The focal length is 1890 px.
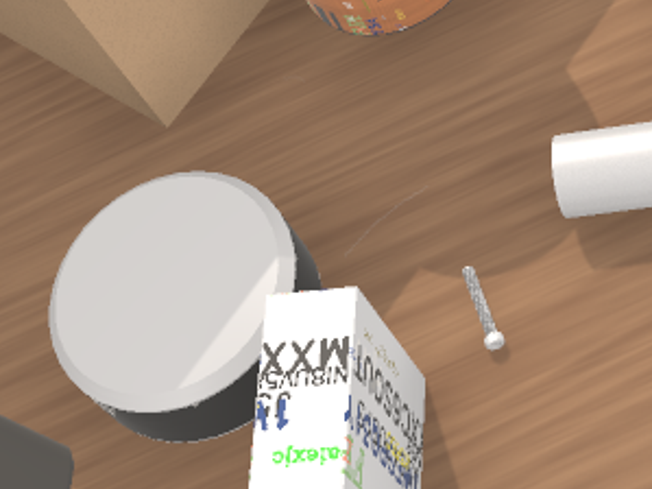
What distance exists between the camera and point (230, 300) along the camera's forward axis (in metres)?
0.600

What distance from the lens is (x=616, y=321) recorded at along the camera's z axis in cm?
59.1

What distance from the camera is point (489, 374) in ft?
1.960

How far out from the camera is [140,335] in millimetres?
606

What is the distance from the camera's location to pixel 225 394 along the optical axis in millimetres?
595

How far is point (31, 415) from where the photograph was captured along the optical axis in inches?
25.52

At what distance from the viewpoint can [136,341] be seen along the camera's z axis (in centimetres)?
60.5

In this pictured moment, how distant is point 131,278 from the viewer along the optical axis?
0.617m
